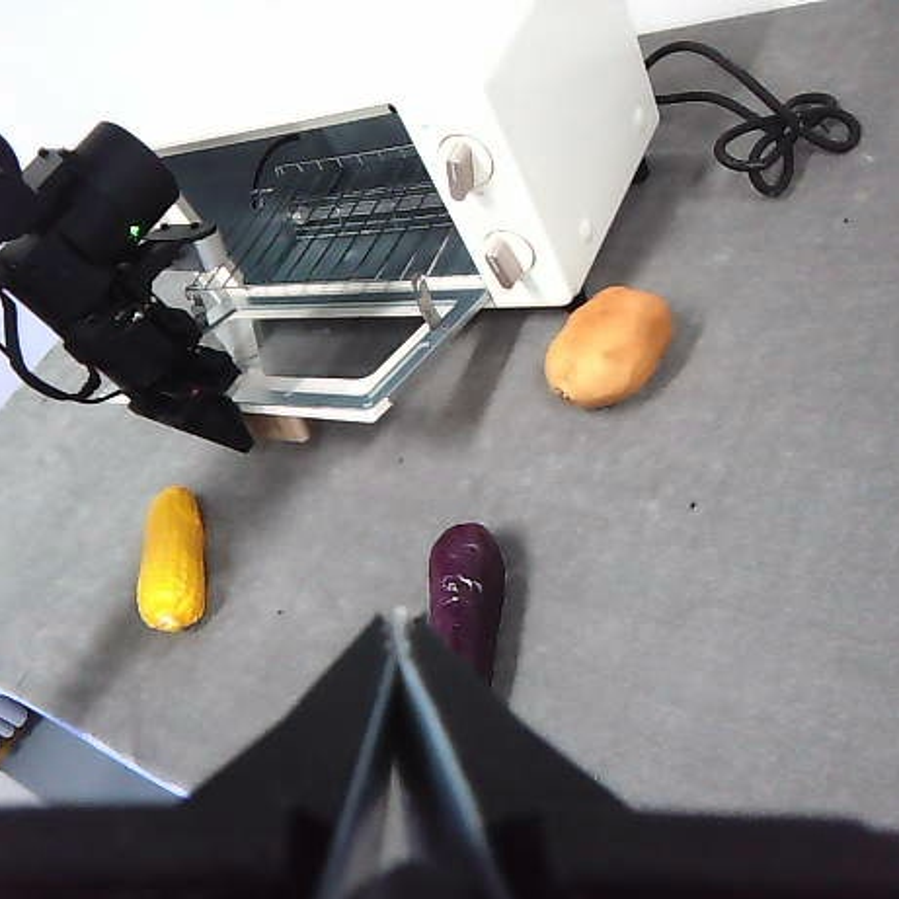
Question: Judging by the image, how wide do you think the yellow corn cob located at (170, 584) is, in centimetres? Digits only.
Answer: 4.4

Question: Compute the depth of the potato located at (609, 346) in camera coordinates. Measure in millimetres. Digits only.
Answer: 536

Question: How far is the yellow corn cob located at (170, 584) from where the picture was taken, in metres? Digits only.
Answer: 0.608

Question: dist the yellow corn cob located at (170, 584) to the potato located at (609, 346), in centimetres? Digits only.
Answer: 33.3

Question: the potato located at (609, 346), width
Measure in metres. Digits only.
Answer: 0.062

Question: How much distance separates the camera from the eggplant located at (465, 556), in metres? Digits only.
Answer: 0.500

